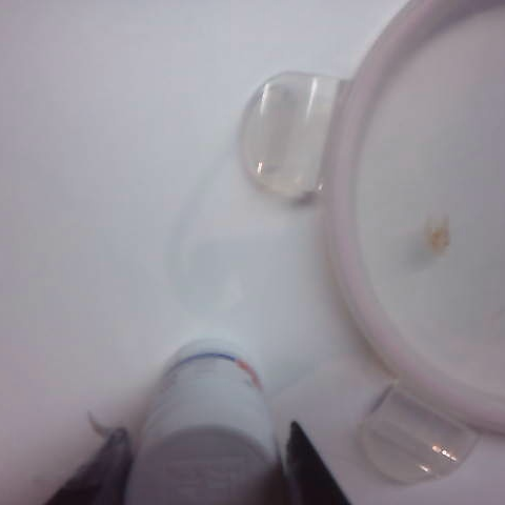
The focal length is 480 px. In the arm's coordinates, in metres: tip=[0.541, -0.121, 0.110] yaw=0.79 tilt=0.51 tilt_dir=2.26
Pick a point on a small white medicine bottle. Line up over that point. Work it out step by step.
Small white medicine bottle: pixel (211, 422)
Going straight down, the gripper lands at: (209, 445)
Offset right in the image ≈ 0.000 m
Offset up in the image ≈ 0.004 m
Image right, in the arm's axes = (cos(yaw), sin(yaw)) = (cos(0.79), sin(0.79)) = (0.704, 0.710)
Image up, in the arm's axes = (-sin(yaw), cos(yaw)) = (-0.710, 0.704)
Move = offset right * image right + offset up * image up = 0.000 * (0.704, 0.710) + 0.004 * (-0.710, 0.704) = (-0.003, 0.003) m
Target = tip + move = (0.541, -0.121) + (-0.003, 0.003) = (0.538, -0.118) m
Distance to move = sqrt((-0.003)^2 + 0.003^2) = 0.004 m
Lined up before the move (within 0.02 m)? 0.004 < 0.02, so yes
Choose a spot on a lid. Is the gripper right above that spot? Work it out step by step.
Lid: pixel (459, 210)
Going straight down, the gripper lands at: (209, 445)
Offset right in the image ≈ 0.077 m
Offset up in the image ≈ 0.054 m
Image right, in the arm's axes = (cos(yaw), sin(yaw)) = (cos(0.79), sin(0.79)) = (0.704, 0.710)
Image up, in the arm's axes = (-sin(yaw), cos(yaw)) = (-0.710, 0.704)
Move = offset right * image right + offset up * image up = 0.077 * (0.704, 0.710) + 0.054 * (-0.710, 0.704) = (0.016, 0.093) m
Target = tip + move = (0.541, -0.121) + (0.016, 0.093) = (0.557, -0.028) m
Distance to move = sqrt(0.016^2 + 0.093^2) = 0.094 m
Lined up (within 0.02 m)? 0.094 >= 0.02, so no
